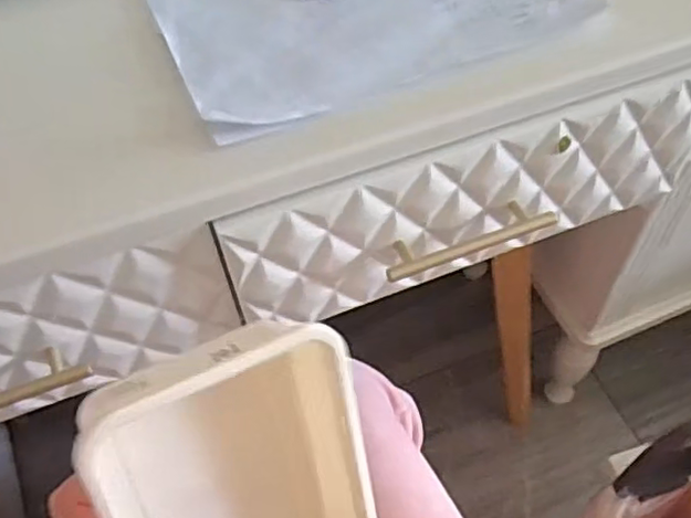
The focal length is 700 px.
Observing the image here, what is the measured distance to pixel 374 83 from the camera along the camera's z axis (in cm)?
47.8

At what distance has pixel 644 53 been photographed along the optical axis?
496mm

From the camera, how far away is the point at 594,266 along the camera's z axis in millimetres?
855

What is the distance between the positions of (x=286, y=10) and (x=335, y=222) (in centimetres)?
16.9

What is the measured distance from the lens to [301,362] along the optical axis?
366 mm

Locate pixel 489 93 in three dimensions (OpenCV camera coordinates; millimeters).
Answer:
(96, -108, 477)

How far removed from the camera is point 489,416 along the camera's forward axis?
1149 millimetres

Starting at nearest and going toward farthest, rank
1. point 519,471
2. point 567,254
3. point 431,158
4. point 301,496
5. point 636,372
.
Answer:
point 301,496, point 431,158, point 567,254, point 519,471, point 636,372

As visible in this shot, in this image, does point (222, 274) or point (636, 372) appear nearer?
point (222, 274)

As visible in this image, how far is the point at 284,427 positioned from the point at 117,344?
19.1 cm

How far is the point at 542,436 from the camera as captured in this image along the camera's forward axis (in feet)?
3.609

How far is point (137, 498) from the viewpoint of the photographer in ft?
1.081

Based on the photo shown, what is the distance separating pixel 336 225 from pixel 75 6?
0.884ft

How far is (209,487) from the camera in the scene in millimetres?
359

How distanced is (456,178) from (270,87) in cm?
13.8

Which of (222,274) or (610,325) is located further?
(610,325)

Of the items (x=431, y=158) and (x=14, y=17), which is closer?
(x=431, y=158)

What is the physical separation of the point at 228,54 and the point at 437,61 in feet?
0.466

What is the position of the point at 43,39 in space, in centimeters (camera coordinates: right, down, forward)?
(-22.6, -16.2, 56.6)

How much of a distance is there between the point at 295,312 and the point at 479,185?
167 millimetres

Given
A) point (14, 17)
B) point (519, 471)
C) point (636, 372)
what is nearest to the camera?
point (14, 17)

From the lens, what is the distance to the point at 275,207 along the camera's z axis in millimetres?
453

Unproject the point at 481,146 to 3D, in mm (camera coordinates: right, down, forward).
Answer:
(93, -75, 484)
